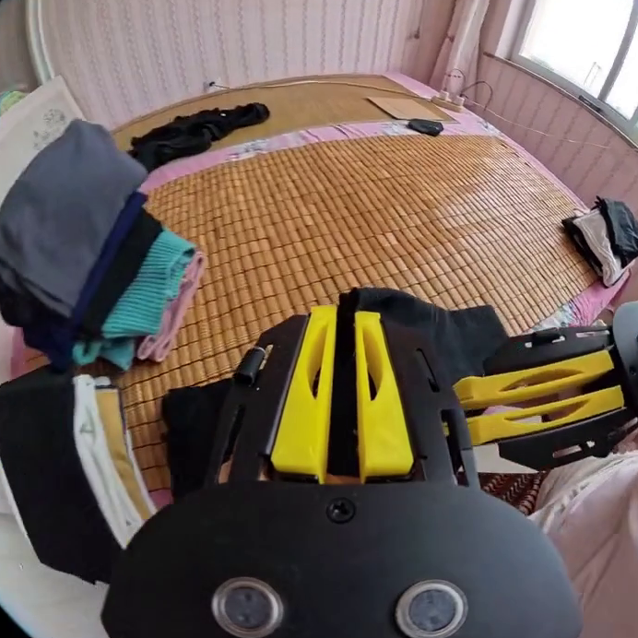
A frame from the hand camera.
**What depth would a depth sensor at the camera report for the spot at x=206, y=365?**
That's 46.6 centimeters.

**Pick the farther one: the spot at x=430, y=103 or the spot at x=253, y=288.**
I'd go with the spot at x=430, y=103.

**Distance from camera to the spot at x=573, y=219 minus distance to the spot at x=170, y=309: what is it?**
10.5 centimeters behind.

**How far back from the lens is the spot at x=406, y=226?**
The depth is 62.7 centimeters.

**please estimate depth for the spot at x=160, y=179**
Around 76.2 centimeters.

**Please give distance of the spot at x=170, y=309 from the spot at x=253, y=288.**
It's about 17.9 centimeters.

